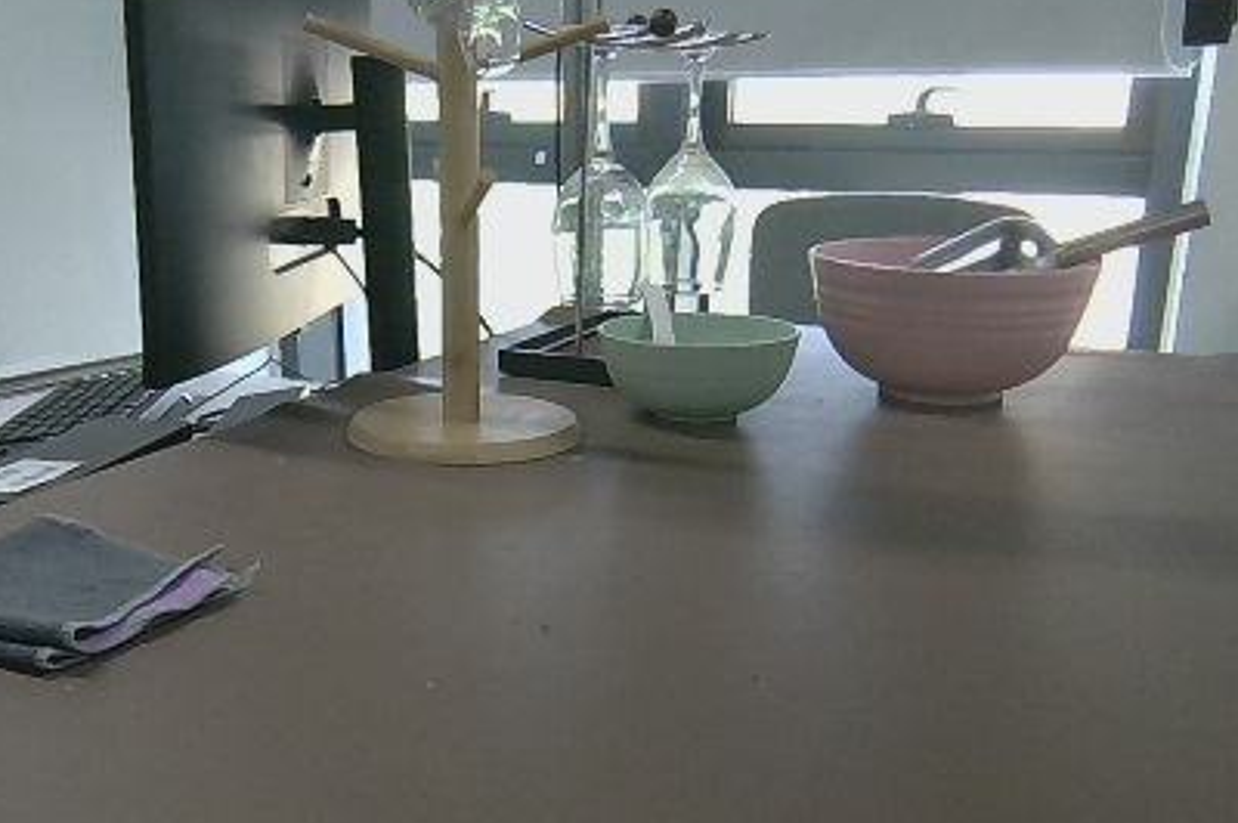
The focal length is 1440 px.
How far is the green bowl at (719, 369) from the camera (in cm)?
93.4
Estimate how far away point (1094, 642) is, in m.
0.588
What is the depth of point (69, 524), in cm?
70.0
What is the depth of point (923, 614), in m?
0.620
